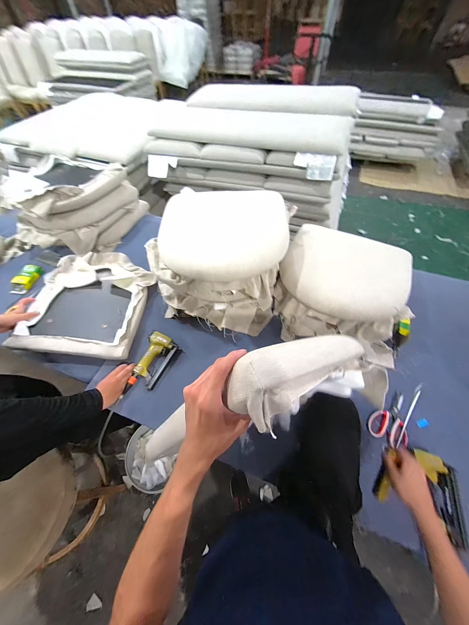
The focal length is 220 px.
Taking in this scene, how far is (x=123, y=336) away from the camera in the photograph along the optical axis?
84.1cm

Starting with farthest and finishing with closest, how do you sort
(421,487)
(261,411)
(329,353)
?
(421,487)
(329,353)
(261,411)

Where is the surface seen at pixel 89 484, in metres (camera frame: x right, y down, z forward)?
(-0.879, 1.045, 1.347)

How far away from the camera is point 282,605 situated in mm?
429

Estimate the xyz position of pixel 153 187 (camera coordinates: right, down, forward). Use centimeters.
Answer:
(-71.6, -110.3, 196.1)

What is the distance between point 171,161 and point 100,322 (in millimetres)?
1136

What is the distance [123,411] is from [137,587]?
0.562 metres

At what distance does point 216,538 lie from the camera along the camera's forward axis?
50.4 cm

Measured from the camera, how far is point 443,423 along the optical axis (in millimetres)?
732

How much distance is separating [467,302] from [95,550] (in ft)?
7.034

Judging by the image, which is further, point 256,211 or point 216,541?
point 256,211

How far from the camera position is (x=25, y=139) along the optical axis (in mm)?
1668

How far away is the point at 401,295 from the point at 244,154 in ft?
3.777

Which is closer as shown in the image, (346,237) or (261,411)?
(261,411)

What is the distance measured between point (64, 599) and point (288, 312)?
1.715 metres

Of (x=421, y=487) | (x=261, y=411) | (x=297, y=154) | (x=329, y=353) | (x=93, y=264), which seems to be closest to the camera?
(x=261, y=411)

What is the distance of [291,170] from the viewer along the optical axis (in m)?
1.273

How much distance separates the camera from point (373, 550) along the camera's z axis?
1073 mm

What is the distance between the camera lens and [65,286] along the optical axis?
962 mm

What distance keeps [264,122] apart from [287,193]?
0.401m

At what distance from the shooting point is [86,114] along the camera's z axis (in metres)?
1.709

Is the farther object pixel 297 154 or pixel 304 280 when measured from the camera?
pixel 297 154

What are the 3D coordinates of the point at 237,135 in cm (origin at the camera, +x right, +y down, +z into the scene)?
(1.9, -103.6, 129.8)
